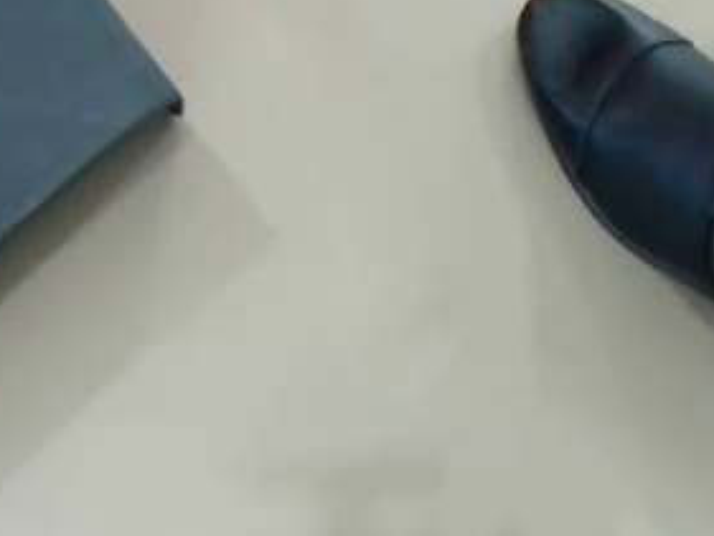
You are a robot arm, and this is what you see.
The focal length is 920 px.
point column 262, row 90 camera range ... 46 centimetres
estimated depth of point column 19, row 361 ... 43 centimetres
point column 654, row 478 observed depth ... 42 centimetres
